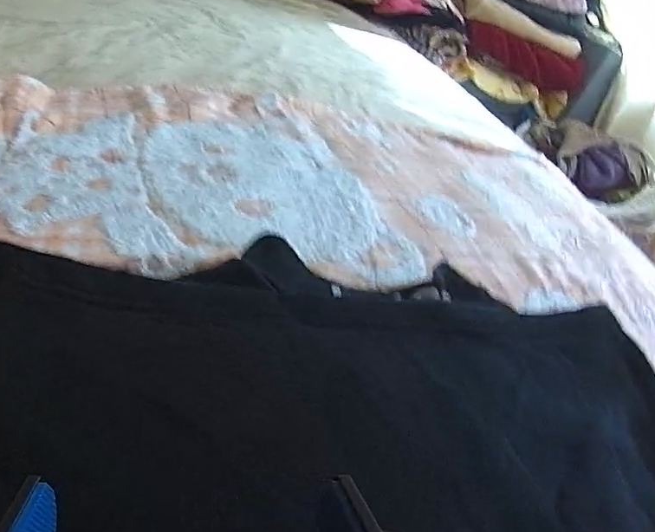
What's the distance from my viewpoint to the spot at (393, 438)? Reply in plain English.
0.218 m or so.
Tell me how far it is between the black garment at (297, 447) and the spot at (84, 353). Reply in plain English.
~0.089 m
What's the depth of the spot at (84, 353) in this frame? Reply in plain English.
I'd estimate 0.185 m.
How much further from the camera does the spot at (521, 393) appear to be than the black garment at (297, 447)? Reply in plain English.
Roughly 0.084 m farther from the camera.
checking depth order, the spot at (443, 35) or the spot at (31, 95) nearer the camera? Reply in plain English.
the spot at (31, 95)
